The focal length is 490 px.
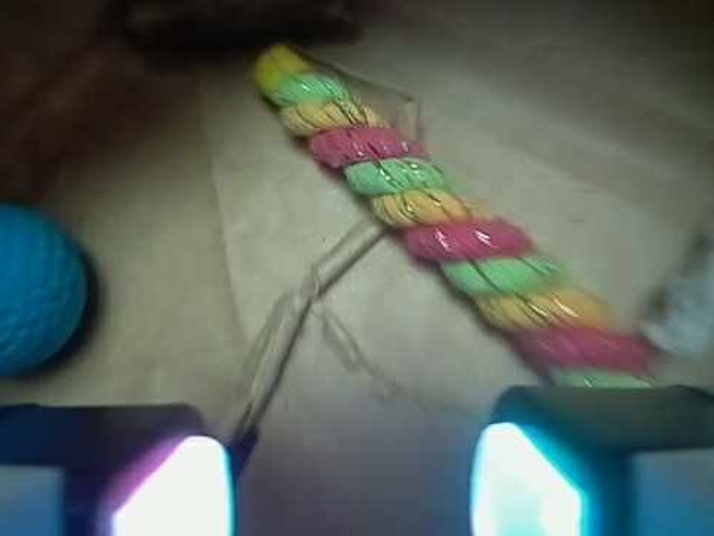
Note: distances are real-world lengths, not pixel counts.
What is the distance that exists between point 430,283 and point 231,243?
49mm

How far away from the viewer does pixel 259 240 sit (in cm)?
11.7

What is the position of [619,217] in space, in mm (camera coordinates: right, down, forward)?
(57, -11, 107)

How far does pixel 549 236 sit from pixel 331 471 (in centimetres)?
7.0

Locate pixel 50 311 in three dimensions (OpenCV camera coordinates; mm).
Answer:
(-68, 10, 102)

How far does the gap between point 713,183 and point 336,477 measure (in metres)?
0.104

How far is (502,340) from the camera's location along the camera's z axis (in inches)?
4.15

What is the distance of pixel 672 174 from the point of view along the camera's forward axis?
10.7cm

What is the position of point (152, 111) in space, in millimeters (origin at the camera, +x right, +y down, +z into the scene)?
(-55, -42, 126)

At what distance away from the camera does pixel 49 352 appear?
0.350 ft

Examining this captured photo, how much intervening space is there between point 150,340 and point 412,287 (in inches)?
2.54

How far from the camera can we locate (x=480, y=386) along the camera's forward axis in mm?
104

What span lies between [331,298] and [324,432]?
3.0 centimetres

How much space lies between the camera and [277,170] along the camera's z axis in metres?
0.120

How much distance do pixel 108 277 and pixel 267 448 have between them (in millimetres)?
59

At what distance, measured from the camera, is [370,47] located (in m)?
0.122

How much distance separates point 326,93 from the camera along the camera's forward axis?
107 millimetres

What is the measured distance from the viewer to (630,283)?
0.341 feet
